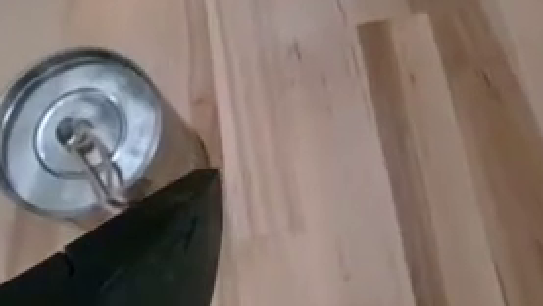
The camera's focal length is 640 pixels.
Does the spot at pixel x=22, y=134 fall at a range of less than 70cm from the camera? Answer in JSON. -> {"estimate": true}
depth of the spot at pixel x=389, y=240
In cm, please. Answer in JSON. -> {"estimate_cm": 33.7}
Taking depth into account, what's the distance between the spot at pixel x=336, y=183 and the spot at pixel x=389, y=240? In cm, please. Answer in JSON. -> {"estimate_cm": 4.2}
How far away does the spot at pixel x=473, y=238 sit from the point where this was shot? In cm, please. Answer in JSON. -> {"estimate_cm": 33.0}
How much distance separates the camera from the spot at pixel x=504, y=232? In cm, please. Answer in JSON. -> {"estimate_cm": 32.8}
Measure how far the spot at pixel x=383, y=10 and the spot at pixel x=504, y=232 are from each other. In cm, please. Answer in JSON. -> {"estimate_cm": 14.7}
From this vantage point, how far off is the spot at pixel x=336, y=183? In cm, please. Answer in JSON. -> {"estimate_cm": 35.0}
